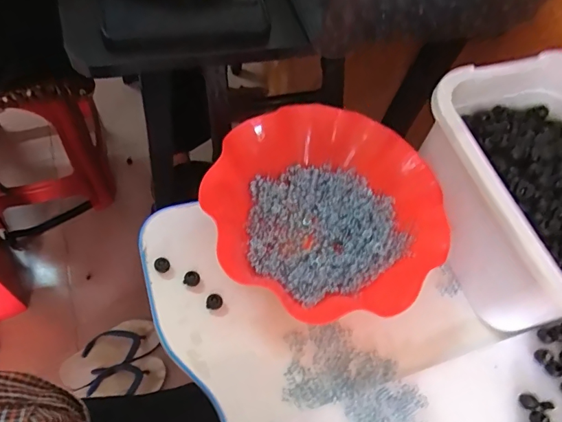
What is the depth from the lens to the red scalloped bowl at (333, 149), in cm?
43.4
